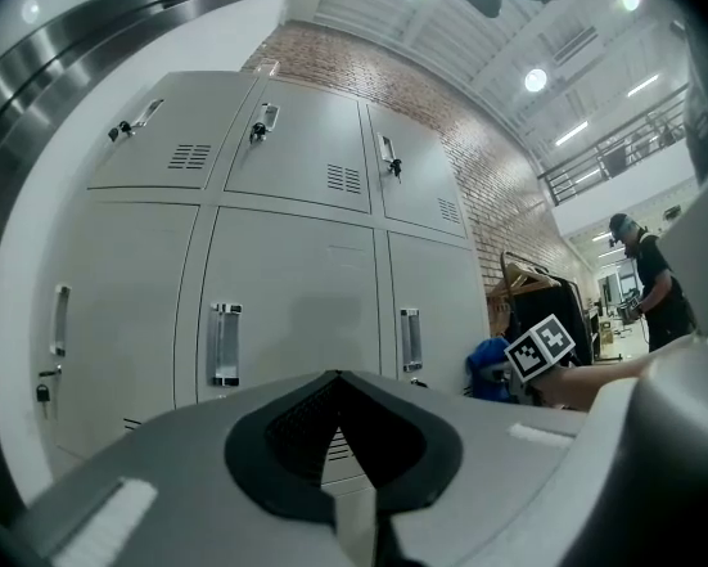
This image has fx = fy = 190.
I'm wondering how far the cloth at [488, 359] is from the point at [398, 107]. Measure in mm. I'd say 2183mm.
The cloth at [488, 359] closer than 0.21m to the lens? No.
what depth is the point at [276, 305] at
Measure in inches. It's about 9.9in away.
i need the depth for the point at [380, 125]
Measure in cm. Depth: 45.8cm.
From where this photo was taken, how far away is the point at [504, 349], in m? Maybe 0.341m.
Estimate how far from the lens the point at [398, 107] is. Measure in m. About 1.478m from the camera.
